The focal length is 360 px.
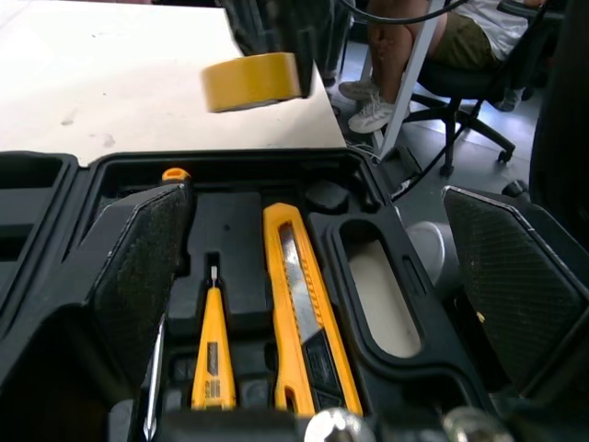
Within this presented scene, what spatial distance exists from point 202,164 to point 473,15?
4.408ft

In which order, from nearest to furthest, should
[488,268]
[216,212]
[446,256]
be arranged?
1. [488,268]
2. [216,212]
3. [446,256]

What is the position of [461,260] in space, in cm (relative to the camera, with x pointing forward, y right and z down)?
(9.0, 4.2, 1.0)

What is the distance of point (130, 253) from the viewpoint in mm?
64

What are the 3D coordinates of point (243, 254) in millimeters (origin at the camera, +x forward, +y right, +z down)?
(202, -28, 19)

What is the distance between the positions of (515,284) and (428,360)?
0.105 meters

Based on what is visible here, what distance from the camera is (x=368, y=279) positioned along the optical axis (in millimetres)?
224

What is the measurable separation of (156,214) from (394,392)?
133mm

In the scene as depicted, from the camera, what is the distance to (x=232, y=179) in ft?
0.833

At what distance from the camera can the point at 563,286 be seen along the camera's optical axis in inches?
2.34

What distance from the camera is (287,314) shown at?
17.6 cm

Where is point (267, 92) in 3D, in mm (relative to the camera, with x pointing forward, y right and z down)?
(157, -12, -56)

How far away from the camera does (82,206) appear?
20.5 centimetres

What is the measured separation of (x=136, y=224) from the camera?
6.7 cm

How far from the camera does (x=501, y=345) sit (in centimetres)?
7.4

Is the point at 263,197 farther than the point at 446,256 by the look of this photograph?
No

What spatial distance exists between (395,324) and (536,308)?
0.146 meters

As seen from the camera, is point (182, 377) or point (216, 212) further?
point (216, 212)

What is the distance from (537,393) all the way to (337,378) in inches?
4.01

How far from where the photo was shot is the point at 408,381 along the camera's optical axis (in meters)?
0.158

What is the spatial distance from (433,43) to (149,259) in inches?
55.14

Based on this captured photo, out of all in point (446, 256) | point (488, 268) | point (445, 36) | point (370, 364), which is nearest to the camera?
point (488, 268)
